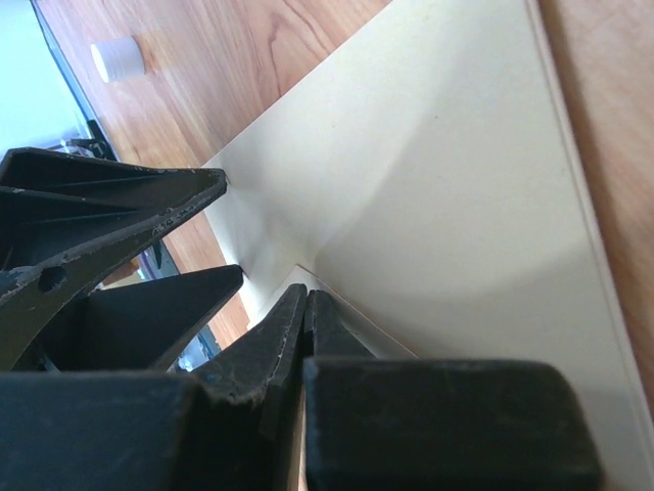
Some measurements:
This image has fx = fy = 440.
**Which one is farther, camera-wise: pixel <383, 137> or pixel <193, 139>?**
pixel <193, 139>

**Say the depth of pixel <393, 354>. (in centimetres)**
around 12.4 centimeters

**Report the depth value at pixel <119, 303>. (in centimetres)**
around 21.9 centimeters

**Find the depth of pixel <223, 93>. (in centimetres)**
around 15.9 centimeters

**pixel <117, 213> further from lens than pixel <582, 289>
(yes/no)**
yes

